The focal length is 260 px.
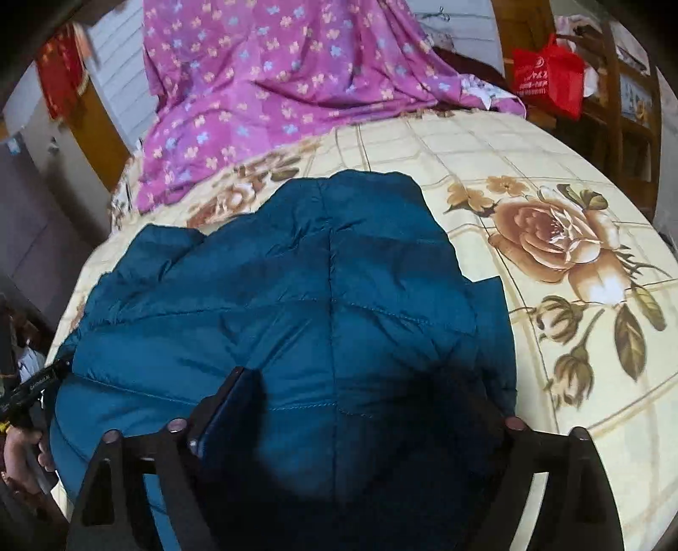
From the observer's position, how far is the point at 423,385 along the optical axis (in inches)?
4.44

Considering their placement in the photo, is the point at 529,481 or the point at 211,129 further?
the point at 211,129

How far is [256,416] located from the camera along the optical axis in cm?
11.5

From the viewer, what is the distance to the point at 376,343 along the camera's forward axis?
4.78 inches

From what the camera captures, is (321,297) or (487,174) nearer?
(321,297)

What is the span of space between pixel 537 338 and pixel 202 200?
0.61 meters

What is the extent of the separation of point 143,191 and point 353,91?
74.4 cm

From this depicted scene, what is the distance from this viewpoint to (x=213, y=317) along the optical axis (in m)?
0.15

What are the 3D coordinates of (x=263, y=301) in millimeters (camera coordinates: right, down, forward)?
(-44, 0, 144)

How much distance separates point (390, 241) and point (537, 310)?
0.12 meters

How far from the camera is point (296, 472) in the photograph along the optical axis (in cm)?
9.4

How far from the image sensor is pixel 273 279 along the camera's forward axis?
0.490ft

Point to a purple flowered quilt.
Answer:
[276, 76]

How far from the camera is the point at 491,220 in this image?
219mm

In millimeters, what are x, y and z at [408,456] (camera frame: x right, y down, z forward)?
(28, 66, 95)

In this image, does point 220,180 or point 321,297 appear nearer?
point 321,297

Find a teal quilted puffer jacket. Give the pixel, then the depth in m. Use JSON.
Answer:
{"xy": [297, 276], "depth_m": 0.147}

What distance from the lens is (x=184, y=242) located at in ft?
0.67

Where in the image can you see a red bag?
(547, 81)

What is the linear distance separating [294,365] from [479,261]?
16.6 centimetres
